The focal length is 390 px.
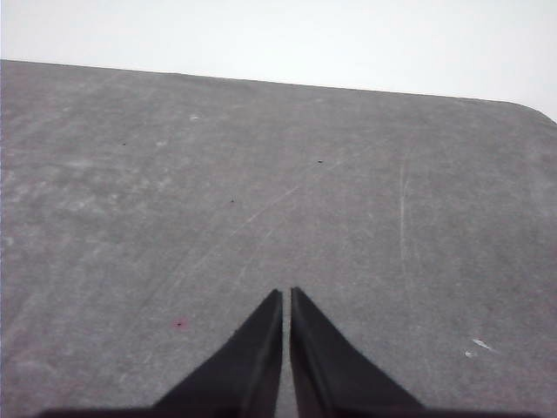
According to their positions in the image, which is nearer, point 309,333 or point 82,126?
point 309,333

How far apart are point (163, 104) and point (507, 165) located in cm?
46.4

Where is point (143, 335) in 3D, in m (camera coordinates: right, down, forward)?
(-0.088, 0.078, 0.242)

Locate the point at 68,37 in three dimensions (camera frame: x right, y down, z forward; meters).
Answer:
(-0.368, -0.288, 0.668)

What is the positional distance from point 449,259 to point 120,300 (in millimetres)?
253

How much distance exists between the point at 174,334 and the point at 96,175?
221 mm

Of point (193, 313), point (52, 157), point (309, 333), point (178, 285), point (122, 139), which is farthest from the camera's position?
point (122, 139)

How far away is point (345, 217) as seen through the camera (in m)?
0.364

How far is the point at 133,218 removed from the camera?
0.340 m

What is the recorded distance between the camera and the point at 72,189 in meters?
0.371

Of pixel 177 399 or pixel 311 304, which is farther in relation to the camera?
pixel 311 304

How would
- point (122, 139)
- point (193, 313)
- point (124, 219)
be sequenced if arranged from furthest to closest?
point (122, 139) > point (124, 219) > point (193, 313)

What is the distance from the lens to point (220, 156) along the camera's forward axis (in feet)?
1.470

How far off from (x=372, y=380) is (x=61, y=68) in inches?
30.30

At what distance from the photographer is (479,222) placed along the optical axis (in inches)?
14.65

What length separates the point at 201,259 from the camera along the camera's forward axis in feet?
0.993

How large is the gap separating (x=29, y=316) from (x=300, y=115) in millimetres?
427

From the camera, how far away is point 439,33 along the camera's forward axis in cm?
63.3

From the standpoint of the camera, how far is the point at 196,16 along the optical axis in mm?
641

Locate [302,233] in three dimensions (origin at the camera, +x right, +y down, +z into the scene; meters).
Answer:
(0.014, 0.022, 0.339)

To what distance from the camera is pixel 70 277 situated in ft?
0.913

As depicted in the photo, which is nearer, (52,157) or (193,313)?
(193,313)

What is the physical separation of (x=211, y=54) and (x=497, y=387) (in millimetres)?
624
